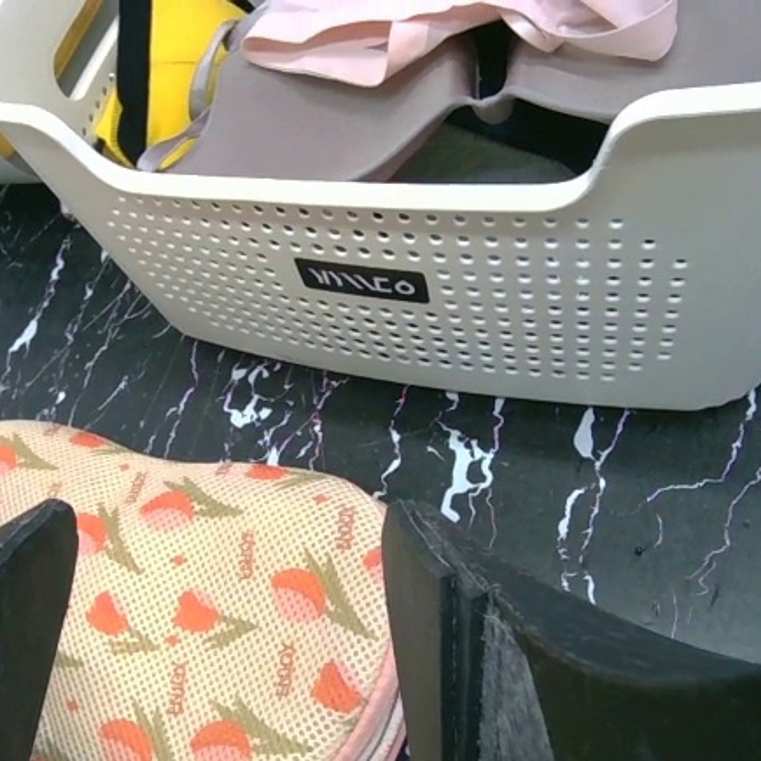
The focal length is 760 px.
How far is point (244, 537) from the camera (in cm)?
34.6
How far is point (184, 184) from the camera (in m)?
0.299
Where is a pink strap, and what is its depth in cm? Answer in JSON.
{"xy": [336, 39], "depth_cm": 32.8}
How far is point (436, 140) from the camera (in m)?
0.306
